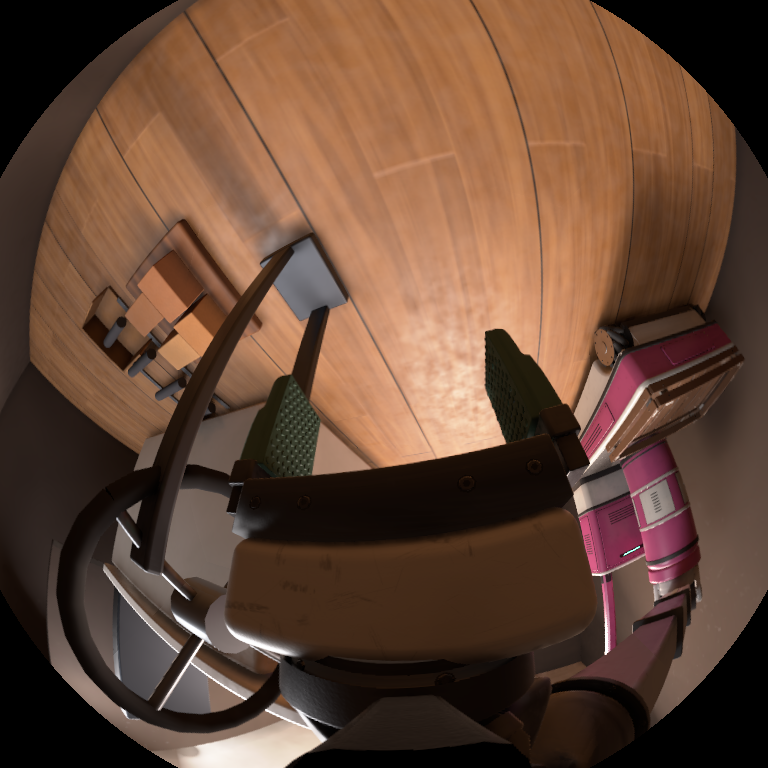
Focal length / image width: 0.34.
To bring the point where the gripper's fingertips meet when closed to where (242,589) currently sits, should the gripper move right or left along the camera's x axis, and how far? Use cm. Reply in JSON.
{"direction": "left", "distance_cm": 4.1}

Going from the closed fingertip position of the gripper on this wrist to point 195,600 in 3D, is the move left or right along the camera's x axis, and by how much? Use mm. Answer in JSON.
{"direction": "left", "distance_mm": 154}

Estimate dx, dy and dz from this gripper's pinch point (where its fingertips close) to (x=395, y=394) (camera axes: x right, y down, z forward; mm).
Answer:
(30, 33, 654)

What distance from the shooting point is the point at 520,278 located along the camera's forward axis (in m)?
0.485

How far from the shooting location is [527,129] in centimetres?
24.4

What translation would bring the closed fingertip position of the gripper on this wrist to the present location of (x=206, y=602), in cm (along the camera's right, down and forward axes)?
(-14.0, 16.9, -1.4)

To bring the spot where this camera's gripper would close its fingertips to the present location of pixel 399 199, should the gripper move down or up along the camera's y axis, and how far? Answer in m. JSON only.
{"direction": "up", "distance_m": 0.316}

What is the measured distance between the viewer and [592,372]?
2.068ft

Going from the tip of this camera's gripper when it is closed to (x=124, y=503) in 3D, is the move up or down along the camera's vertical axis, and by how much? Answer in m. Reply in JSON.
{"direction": "down", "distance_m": 0.083}

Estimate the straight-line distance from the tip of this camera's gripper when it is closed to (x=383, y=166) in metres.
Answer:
0.406

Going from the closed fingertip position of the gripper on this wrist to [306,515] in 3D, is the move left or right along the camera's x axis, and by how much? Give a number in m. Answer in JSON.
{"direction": "left", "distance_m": 0.025}

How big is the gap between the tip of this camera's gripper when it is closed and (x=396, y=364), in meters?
0.559

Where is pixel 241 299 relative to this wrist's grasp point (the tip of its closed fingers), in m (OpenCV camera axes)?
(-0.194, -0.111, 0.171)

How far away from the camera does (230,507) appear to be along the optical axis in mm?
76

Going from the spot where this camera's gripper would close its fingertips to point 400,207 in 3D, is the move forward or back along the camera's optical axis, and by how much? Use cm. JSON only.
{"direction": "forward", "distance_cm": 25.5}

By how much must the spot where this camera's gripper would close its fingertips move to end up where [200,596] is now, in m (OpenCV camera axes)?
(-0.151, 0.171, -0.008)

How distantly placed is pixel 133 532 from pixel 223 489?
100 millimetres

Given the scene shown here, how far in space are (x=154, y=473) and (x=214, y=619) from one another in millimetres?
122

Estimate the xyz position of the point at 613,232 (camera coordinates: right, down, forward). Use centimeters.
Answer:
(51.6, -34.1, 35.7)
